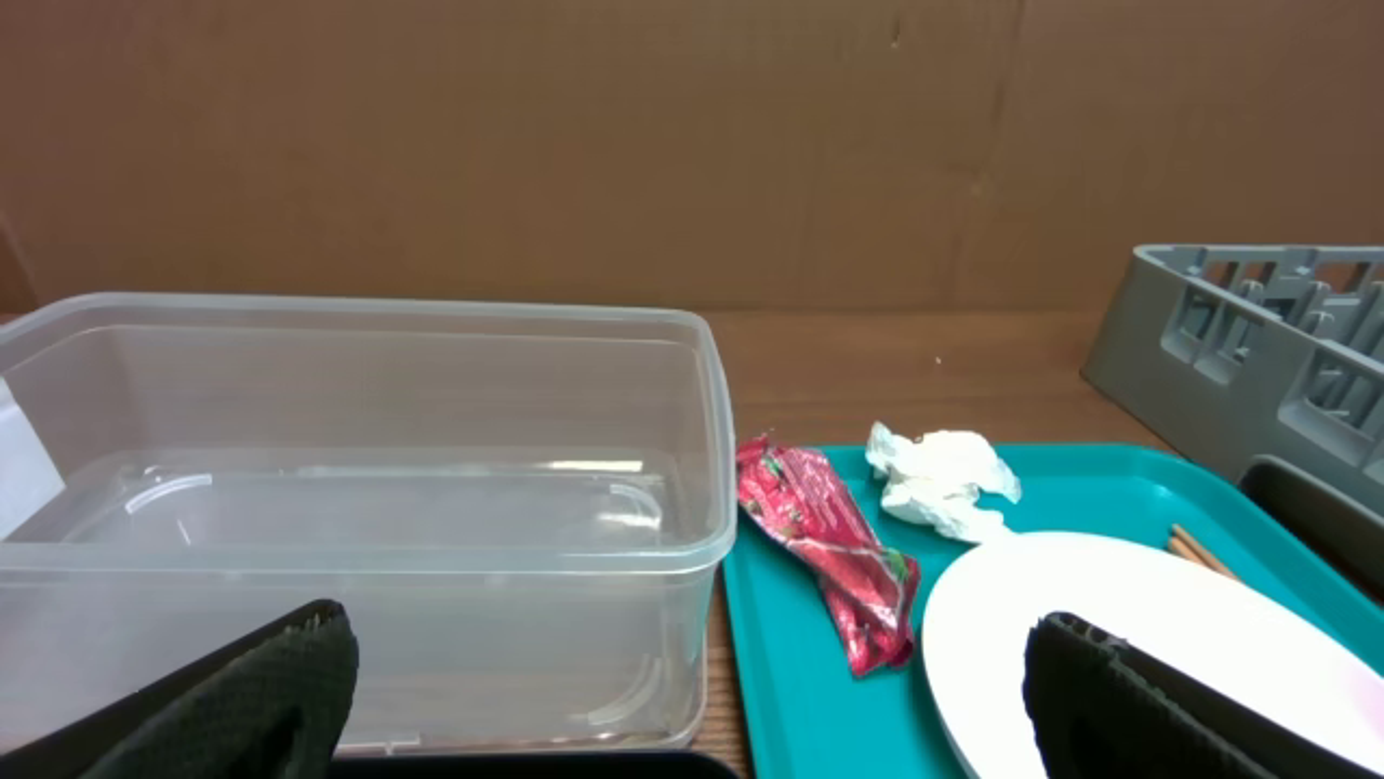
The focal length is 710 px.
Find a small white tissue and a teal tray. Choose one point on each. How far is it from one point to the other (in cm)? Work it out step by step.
Small white tissue: at (943, 466), depth: about 38.1 cm
Teal tray: at (837, 725), depth: about 27.4 cm
Offset in the image plane: about 12.0 cm
Depth offset = 38.1 - 27.4 = 10.7 cm
Total distance = sqrt(offset in the image plane^2 + depth offset^2) = sqrt(12.0^2 + 10.7^2) = 16.1 cm
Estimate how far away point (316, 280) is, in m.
0.584
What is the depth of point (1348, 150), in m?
0.628
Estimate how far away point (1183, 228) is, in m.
0.647
